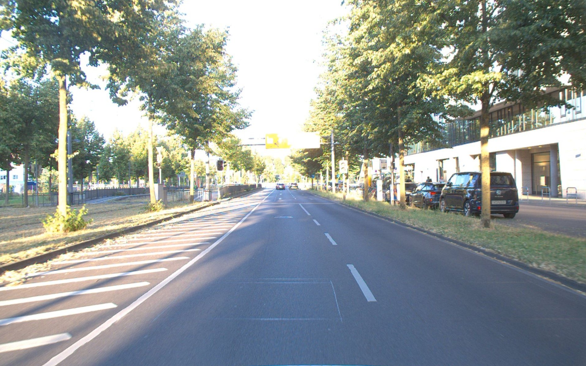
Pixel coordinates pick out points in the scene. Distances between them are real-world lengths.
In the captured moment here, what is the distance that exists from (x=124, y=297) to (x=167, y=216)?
14.4 metres

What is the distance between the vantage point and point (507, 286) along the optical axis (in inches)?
283

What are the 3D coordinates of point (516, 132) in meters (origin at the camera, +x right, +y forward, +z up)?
(17.89, 39.60, 3.84)

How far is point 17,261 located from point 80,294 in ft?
9.73

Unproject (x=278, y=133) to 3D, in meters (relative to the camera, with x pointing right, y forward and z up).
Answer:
(-1.75, 58.63, 5.56)

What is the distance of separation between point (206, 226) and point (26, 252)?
790cm

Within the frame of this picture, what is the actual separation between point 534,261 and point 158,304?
6.36m

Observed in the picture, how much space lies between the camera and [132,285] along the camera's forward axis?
736 centimetres

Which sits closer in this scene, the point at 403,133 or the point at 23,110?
the point at 403,133

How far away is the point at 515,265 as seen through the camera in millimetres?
9037

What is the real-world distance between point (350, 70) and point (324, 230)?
10988 mm

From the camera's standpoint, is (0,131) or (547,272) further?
(0,131)

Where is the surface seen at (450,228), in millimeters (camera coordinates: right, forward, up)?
(4510, 14222, -1255)

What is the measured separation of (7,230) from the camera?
52.1ft

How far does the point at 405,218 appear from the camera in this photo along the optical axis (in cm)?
1834

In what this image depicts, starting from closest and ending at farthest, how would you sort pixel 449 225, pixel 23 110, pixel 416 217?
pixel 449 225
pixel 416 217
pixel 23 110

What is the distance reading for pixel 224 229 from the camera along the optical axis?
54.1ft

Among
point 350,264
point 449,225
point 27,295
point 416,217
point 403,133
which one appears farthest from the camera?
point 403,133

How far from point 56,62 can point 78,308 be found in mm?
7458

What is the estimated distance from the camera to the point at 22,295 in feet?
22.3

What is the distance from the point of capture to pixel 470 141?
4953 cm

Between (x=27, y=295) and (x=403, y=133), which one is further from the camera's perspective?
(x=403, y=133)

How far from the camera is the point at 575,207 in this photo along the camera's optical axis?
76.2 feet
